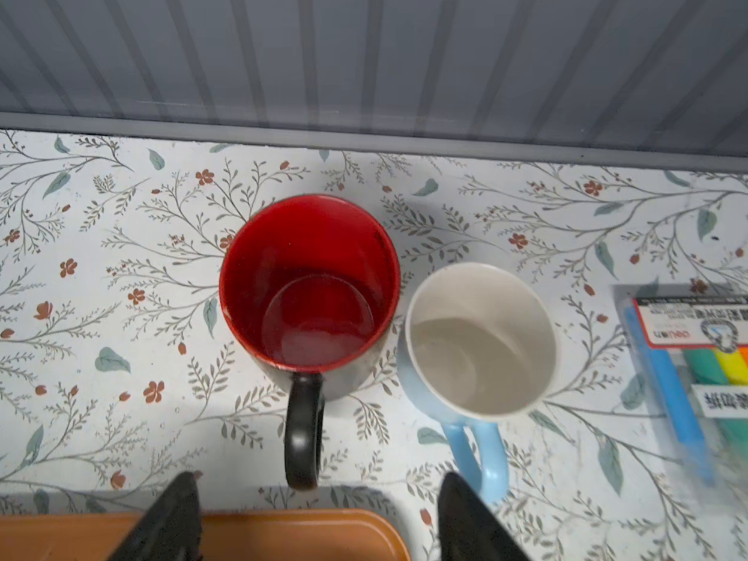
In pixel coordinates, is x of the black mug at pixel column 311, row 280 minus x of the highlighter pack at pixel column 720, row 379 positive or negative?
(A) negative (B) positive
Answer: (A)
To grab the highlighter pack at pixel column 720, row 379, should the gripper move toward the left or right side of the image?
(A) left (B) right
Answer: (B)
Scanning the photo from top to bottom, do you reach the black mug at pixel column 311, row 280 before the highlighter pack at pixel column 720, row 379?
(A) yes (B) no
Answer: (A)
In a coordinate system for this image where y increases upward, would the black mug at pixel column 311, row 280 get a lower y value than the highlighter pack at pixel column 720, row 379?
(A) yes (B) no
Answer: (B)
